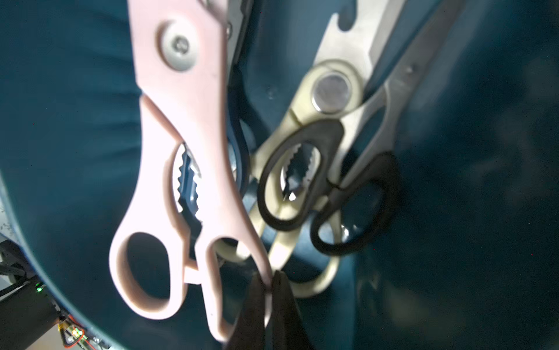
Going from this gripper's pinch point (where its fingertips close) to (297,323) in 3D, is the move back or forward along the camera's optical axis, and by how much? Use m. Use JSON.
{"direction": "back", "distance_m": 0.032}

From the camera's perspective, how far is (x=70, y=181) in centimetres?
8.9

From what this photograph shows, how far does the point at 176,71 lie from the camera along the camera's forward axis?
0.197ft

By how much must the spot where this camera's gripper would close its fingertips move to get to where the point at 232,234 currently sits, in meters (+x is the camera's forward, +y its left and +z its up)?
(-0.015, 0.016, 0.027)

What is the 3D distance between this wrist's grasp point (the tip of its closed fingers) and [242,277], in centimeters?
4.6

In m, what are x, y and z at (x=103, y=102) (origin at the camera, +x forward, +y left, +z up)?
(0.088, 0.075, 0.029)

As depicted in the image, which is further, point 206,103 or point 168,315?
point 168,315

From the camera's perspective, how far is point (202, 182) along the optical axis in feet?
0.242

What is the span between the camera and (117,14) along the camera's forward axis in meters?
0.077

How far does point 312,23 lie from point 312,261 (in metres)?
0.114

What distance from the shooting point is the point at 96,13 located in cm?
7.2

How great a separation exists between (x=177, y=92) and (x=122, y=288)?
0.092 metres

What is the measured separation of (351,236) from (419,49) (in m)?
0.082

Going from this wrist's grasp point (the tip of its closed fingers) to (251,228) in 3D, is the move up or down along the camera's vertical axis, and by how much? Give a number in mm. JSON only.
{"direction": "up", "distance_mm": 29}

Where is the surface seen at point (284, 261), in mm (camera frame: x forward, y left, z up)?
(106, -7, -45)

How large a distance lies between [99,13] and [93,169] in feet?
0.207

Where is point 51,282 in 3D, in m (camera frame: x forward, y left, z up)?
(0.093, 0.104, -0.049)

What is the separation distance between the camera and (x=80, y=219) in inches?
3.84

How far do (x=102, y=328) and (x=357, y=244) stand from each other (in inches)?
5.44

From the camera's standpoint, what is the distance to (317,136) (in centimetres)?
8.3

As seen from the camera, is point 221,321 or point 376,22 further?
point 221,321

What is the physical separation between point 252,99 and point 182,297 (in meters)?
0.097

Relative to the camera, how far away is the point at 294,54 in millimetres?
88

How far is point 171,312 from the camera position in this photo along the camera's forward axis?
0.095 metres

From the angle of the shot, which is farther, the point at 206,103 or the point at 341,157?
the point at 341,157
